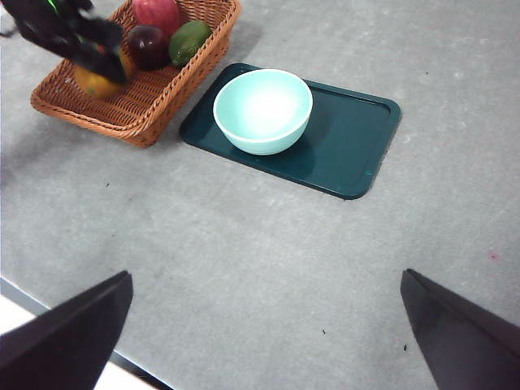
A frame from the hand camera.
<question>how far is the teal bowl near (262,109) in front of gripper along the direction its pointing
Give it in centimeters. Format: JSON</question>
<answer>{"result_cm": 39.1}</answer>
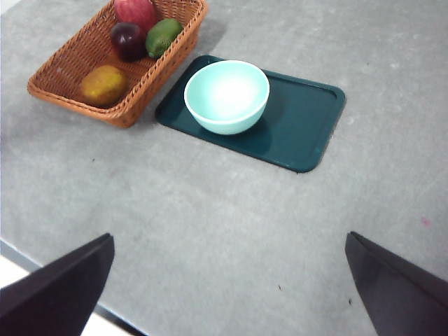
<question>how far is the teal bowl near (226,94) in front of gripper along the direction its pointing
Give it in centimeters. Format: JSON</question>
<answer>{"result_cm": 39.3}</answer>
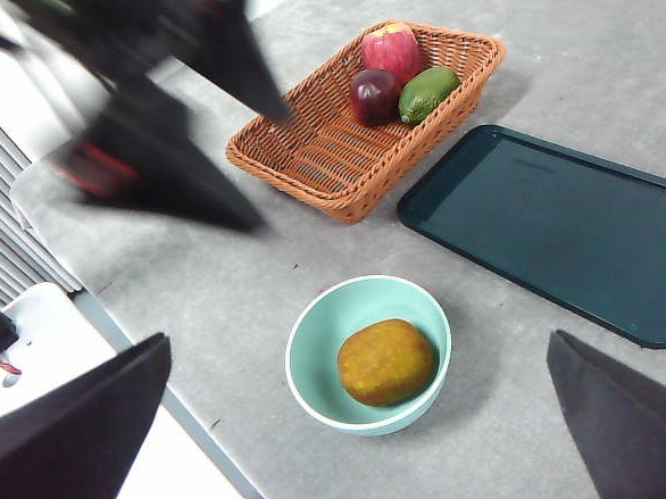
<question>how far is the bowl near (358,302) in front of gripper along the direction its pointing
Give it in centimeters. Format: JSON</question>
<answer>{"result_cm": 25.9}</answer>
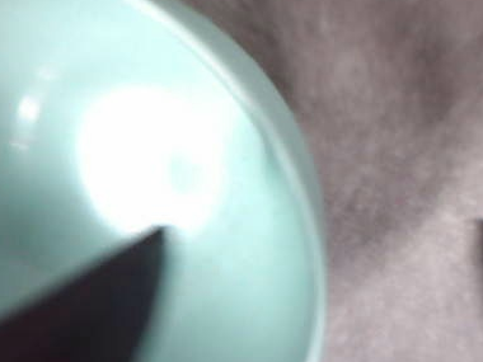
<question>how far is the teal bowl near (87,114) in front of gripper along the direction its pointing
Give it in centimeters. Format: JSON</question>
<answer>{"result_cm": 4.0}</answer>
